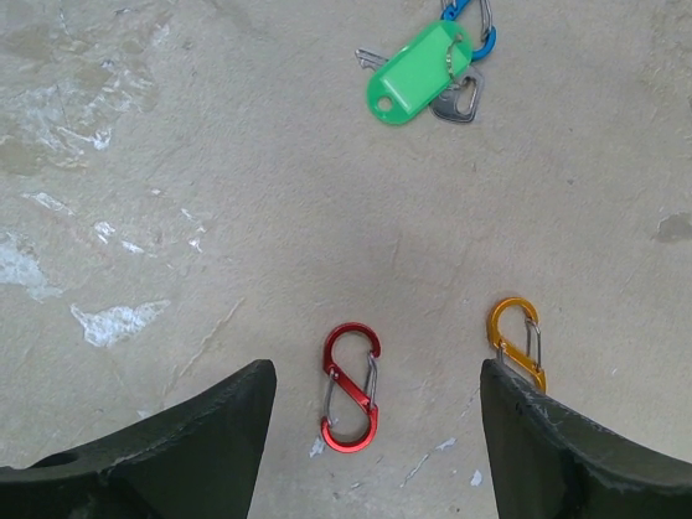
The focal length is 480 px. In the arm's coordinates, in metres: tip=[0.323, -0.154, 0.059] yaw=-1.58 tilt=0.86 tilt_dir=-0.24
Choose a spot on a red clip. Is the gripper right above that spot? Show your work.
Red clip: pixel (351, 387)
Where the gripper would land: (352, 353)
Error right in the picture ≈ -0.001 m
Error up in the picture ≈ -0.012 m
Picture right, in the arm's axes = (cos(yaw), sin(yaw)) = (cos(-1.58), sin(-1.58)) = (-0.009, -1.000)
Picture up, in the arm's axes = (-sin(yaw), cos(yaw)) = (1.000, -0.009)
Move = error right × picture right + error up × picture up = -0.001 × (-0.009, -1.000) + (-0.012) × (1.000, -0.009) = (-0.012, 0.001) m
Target = tip + move = (0.323, -0.154) + (-0.012, 0.001) = (0.311, -0.153) m
Distance to move = √((-0.012)² + 0.001²) = 0.012 m
Lined up (within 0.02 m)? 0.012 < 0.02, so yes
